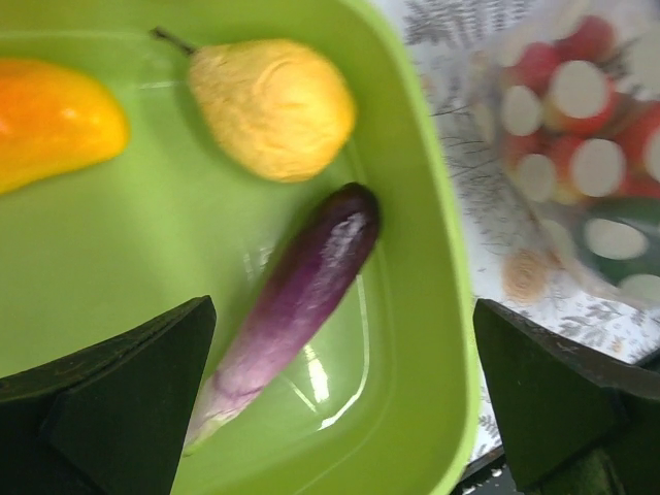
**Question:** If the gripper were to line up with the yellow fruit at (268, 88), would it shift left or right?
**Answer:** Left.

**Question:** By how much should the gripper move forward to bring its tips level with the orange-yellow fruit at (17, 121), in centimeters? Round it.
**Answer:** About 9 centimeters.

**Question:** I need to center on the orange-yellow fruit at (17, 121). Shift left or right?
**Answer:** Left.

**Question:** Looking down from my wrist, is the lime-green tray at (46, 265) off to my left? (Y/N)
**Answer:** Y.

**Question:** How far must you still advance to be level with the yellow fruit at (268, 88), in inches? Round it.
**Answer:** About 4 inches.

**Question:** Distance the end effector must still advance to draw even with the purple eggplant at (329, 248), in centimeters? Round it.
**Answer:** About 7 centimeters.

